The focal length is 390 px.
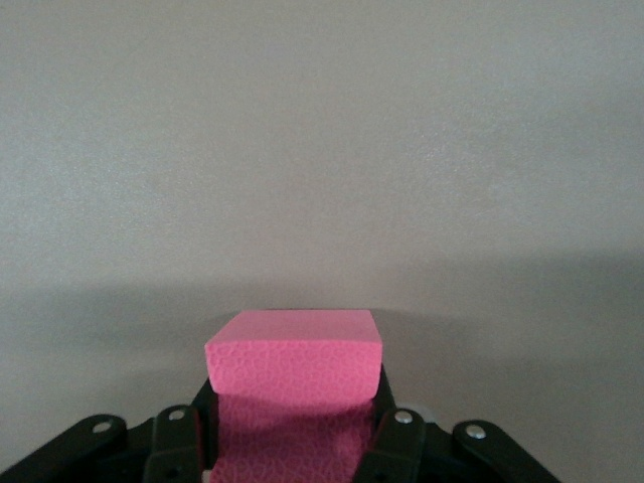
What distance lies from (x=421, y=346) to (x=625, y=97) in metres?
0.15

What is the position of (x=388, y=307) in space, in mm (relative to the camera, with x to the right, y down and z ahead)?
(31, 30, 189)

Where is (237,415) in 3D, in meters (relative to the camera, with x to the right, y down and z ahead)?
(-0.029, 0.056, 0.128)

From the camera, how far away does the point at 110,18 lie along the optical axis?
188mm

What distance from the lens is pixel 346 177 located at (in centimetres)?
18.7

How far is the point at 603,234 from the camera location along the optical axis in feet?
0.60

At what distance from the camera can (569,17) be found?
0.18 m

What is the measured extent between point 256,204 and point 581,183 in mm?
155

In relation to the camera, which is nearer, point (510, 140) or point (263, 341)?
point (263, 341)

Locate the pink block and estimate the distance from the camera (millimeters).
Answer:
(295, 388), 128 millimeters

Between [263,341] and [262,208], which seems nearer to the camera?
[263,341]

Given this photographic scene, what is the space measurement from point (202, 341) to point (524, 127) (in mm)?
187

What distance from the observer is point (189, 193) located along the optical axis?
19.0 centimetres

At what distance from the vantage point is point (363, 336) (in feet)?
0.44

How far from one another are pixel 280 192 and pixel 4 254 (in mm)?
143

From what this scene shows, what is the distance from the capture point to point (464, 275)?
187 millimetres

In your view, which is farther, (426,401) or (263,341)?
(426,401)

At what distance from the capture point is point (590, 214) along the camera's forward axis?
0.603 feet
